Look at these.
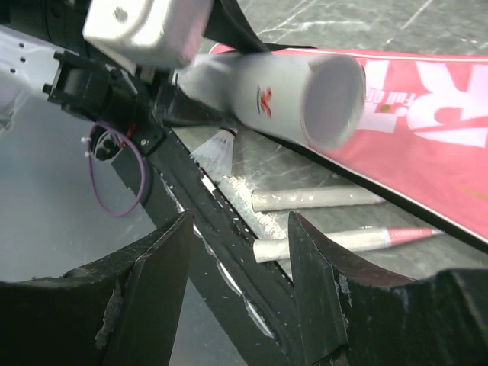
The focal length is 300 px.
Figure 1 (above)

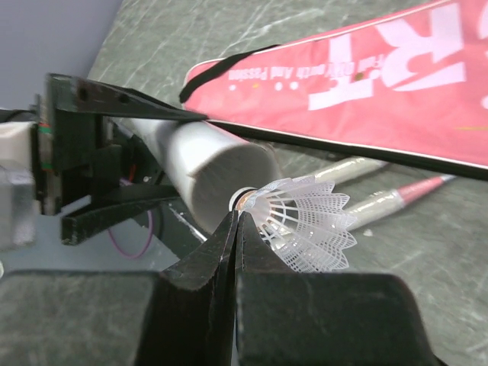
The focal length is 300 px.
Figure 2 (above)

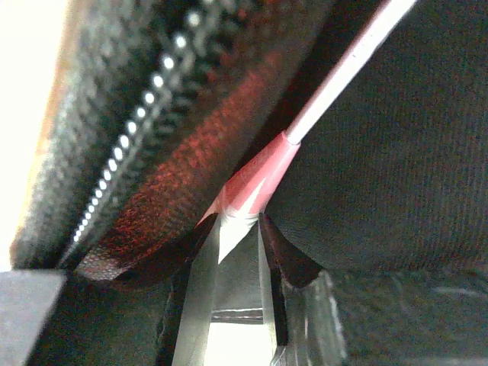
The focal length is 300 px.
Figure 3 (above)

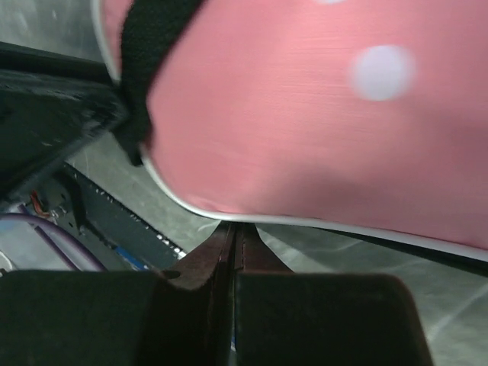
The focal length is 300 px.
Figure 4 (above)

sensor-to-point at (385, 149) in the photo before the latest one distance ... 10.8 centimeters.
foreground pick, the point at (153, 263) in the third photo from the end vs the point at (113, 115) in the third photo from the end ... The point at (113, 115) in the third photo from the end.
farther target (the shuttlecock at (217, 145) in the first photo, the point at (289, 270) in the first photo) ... The shuttlecock at (217, 145) in the first photo.
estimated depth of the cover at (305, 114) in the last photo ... 10.3 centimeters.
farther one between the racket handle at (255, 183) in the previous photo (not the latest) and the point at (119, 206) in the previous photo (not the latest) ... The racket handle at (255, 183) in the previous photo (not the latest).
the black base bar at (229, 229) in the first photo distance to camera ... 43.4 centimeters.
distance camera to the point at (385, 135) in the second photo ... 33.3 centimeters.
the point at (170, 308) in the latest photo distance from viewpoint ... 4.0 centimeters.
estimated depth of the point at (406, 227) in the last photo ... 10.2 centimeters.
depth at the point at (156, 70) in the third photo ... 4.3 centimeters.
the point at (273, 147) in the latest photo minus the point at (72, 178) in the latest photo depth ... -13.3 centimeters.
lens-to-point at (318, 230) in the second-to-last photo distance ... 13.8 centimeters.
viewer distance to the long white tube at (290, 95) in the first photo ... 20.3 centimeters.
